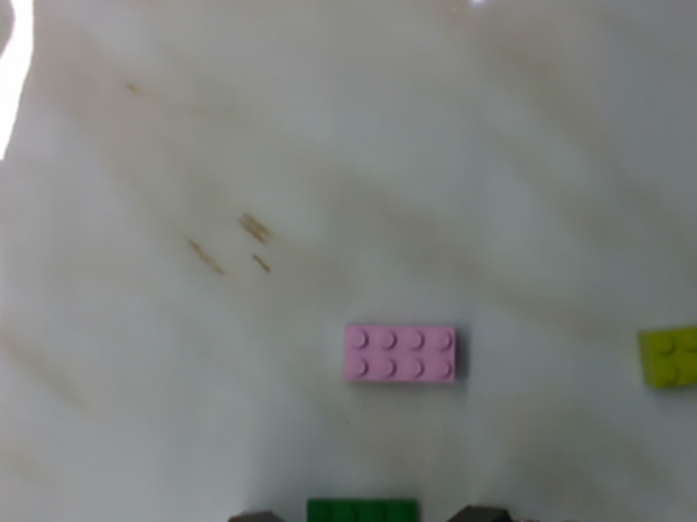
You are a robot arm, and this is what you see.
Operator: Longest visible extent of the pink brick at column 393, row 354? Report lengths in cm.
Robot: Roughly 3.1cm at its longest.
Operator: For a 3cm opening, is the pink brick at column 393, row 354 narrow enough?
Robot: yep
